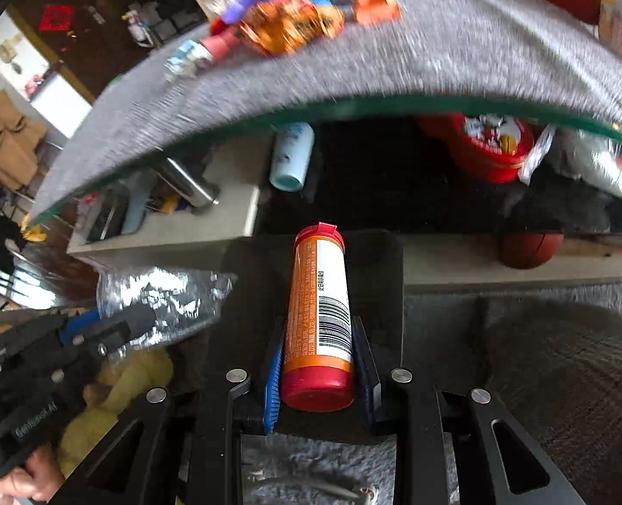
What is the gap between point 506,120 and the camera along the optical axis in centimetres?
21.8

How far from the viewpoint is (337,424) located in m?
0.19

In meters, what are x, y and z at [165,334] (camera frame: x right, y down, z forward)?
(-0.088, 0.048, 0.138)

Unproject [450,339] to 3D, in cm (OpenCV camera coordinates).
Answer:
(21.9, 13.6, 36.3)

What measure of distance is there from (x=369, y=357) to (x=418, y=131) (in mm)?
310

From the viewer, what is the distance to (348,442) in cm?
18.2

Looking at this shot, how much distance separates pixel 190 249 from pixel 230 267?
101 millimetres

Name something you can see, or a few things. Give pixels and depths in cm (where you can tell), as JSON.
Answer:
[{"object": "dark bin", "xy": [382, 288], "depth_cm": 22.4}, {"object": "metal leg", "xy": [186, 184], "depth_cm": 29.5}, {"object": "red tin", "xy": [490, 145], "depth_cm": 21.3}, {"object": "light blue bottle", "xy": [292, 158], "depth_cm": 29.0}, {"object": "basketball", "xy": [529, 248], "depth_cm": 25.5}, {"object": "grey cushion", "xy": [577, 366]}]

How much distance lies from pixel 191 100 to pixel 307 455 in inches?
20.26

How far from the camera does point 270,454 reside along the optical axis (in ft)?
1.26

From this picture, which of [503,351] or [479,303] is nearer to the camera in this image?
[503,351]

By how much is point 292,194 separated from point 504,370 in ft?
1.15

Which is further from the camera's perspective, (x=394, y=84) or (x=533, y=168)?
(x=533, y=168)

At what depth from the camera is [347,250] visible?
250mm

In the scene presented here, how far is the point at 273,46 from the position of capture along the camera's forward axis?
0.14 m

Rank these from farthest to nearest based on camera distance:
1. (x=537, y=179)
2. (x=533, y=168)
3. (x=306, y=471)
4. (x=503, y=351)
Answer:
(x=306, y=471)
(x=503, y=351)
(x=537, y=179)
(x=533, y=168)

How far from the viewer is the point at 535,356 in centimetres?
20.5

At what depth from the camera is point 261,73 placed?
0.458 ft
